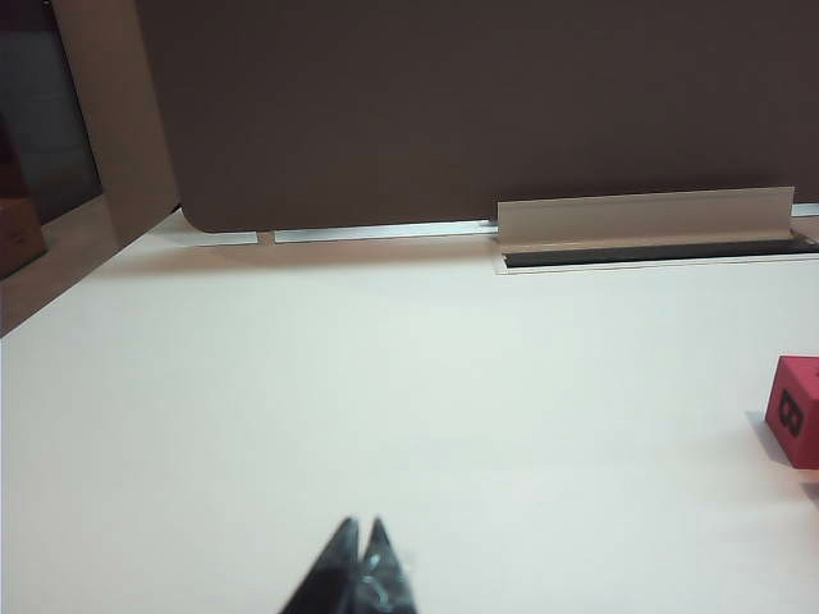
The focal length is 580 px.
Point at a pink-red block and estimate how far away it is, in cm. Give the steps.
Position in the image: (799, 408)
Endpoints: (791, 354), (791, 464)
Size in the image = 464 - 354 = 110 px
Real size ≈ 6.8 cm
Depth = focal length × real size / size in the image = 580 × 6.8 / 110 = 35.9 cm
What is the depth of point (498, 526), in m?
0.320
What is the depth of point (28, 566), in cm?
31.2
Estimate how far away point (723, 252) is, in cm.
68.9
